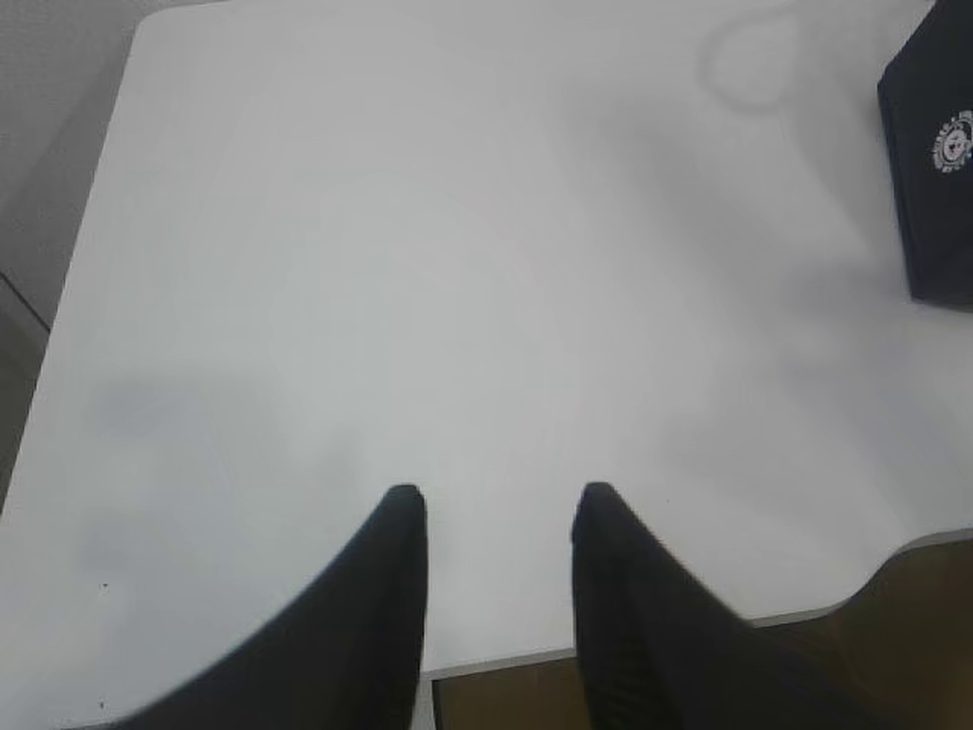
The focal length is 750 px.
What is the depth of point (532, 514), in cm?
39.5
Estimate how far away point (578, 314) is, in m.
0.468
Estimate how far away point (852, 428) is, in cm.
41.4
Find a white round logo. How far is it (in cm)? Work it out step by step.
Pixel: (953, 143)
Edges: (952, 119), (952, 171)
Apparent span = 171 - 119 = 52 px
Real span ≈ 3.1 cm
Depth = focal length · real span / apparent span = 750 · 3.1 / 52 = 44.7 cm
